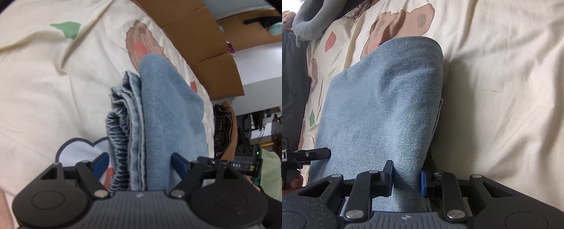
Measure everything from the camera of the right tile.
Need depth of pixel (455, 111) from the camera.
Answer: About 17.9 centimetres
Compared with the grey neck pillow at (318, 15), is pixel (360, 69) farther from the camera? Answer yes or no.
Answer: No
depth from camera for the folded denim at (381, 105)
Answer: About 16.3 centimetres
Say whether pixel (450, 169) is located less than 10 centimetres from the camera that shot this. Answer yes or no.
Answer: No
the depth at pixel (291, 25)?
Answer: About 58.4 centimetres
Camera distance of pixel (546, 45)?
Answer: About 12.4 centimetres
